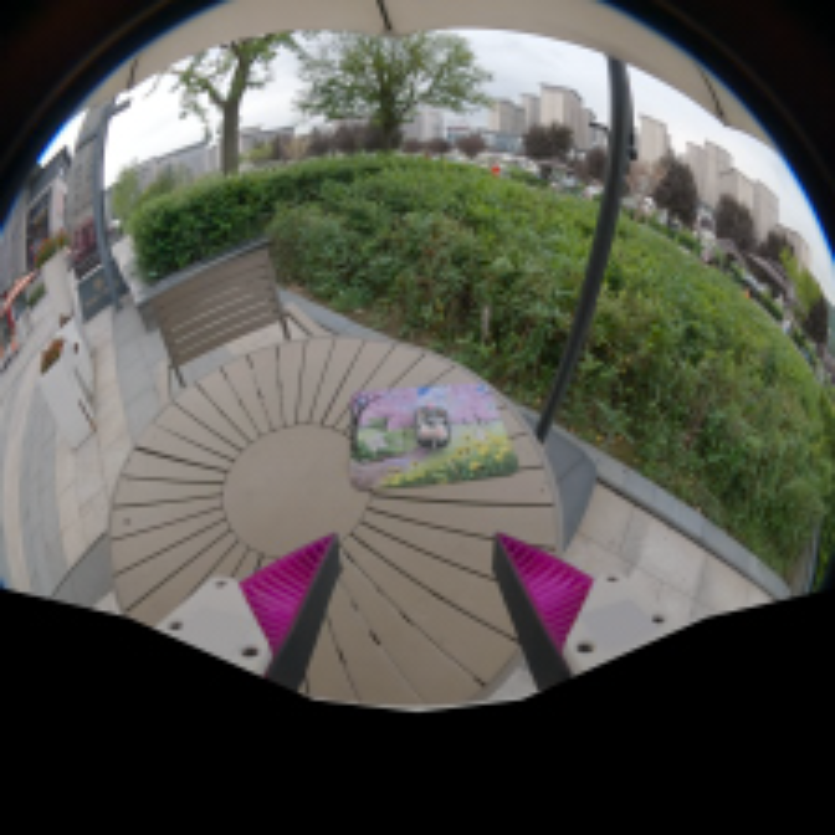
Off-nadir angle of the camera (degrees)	43°
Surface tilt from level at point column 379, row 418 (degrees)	0°
